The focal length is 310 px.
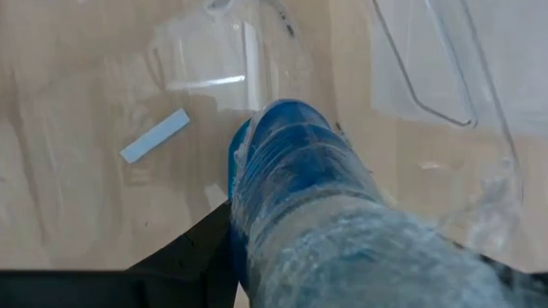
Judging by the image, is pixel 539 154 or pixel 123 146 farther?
pixel 539 154

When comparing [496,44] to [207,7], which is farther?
[496,44]

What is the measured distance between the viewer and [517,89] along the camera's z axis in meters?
0.23

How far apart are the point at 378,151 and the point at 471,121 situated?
7.7cm

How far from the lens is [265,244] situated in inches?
2.58

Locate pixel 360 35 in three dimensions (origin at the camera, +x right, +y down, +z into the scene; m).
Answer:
(0.055, -0.075, 0.197)

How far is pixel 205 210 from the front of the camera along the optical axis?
18.3 centimetres

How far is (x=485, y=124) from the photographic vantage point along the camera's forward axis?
0.753 ft

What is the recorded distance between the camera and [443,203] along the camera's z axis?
22.8cm

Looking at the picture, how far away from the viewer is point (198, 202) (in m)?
0.18

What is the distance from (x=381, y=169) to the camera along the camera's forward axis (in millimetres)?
211

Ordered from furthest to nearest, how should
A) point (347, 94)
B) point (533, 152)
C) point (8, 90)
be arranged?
1. point (533, 152)
2. point (347, 94)
3. point (8, 90)

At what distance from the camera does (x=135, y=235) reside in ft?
0.57

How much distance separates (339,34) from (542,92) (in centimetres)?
17.2

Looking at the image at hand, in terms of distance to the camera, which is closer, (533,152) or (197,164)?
(197,164)

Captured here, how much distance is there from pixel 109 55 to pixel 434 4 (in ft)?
0.67

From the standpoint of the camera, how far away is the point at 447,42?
0.21m

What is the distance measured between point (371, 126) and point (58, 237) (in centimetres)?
19.7

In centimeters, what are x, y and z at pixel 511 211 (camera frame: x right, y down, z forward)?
(18.5, 4.5, 24.5)

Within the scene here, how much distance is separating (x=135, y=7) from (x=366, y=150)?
16.1 cm

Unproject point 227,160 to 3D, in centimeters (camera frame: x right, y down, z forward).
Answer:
(-2.7, 0.4, 18.2)

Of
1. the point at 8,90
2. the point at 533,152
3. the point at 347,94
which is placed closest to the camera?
the point at 8,90

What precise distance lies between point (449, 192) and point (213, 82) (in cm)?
18.4
